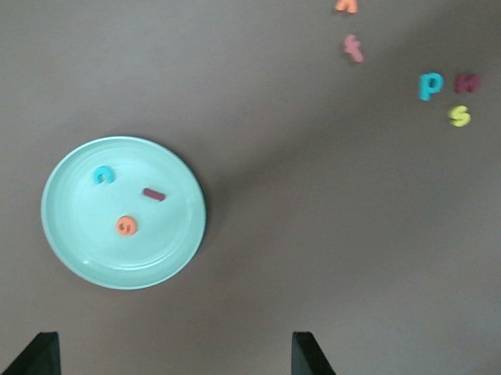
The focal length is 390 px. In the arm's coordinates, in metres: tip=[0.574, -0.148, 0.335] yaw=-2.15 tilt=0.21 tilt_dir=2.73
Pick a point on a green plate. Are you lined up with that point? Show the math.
Green plate: at (95, 186)
Spot straight below the gripper: (183, 168)
Offset right in the picture ~ -0.110 m
Offset up in the picture ~ -0.025 m
Picture right, in the arm's axes = (cos(yaw), sin(yaw)) = (cos(-2.15), sin(-2.15)) = (-0.547, -0.837)
Picture up, in the arm's axes = (-sin(yaw), cos(yaw)) = (0.837, -0.547)
Move = offset right * picture right + offset up * picture up = -0.110 * (-0.547, -0.837) + (-0.025) * (0.837, -0.547) = (0.039, 0.106) m
Goal = tip + move = (0.574, -0.148) + (0.039, 0.106) = (0.613, -0.042) m
Length of the move = sqrt(0.039**2 + 0.106**2) = 0.113 m
Lined up (within 0.02 m)? 0.113 >= 0.02, so no
